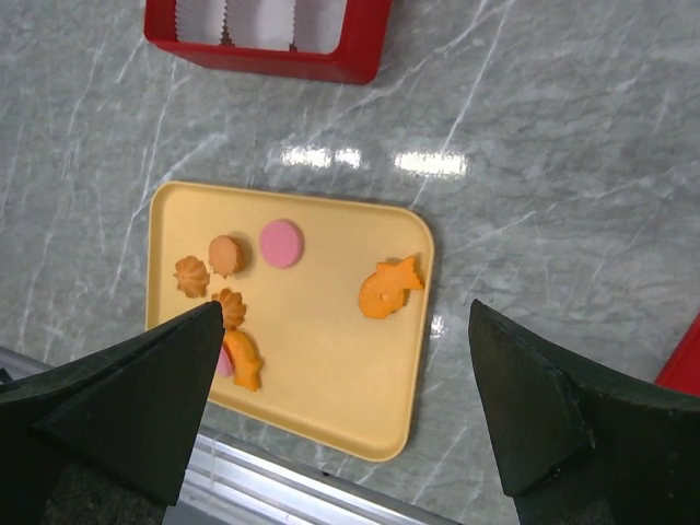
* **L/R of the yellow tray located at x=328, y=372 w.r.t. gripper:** left
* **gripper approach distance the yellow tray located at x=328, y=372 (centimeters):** 9.2
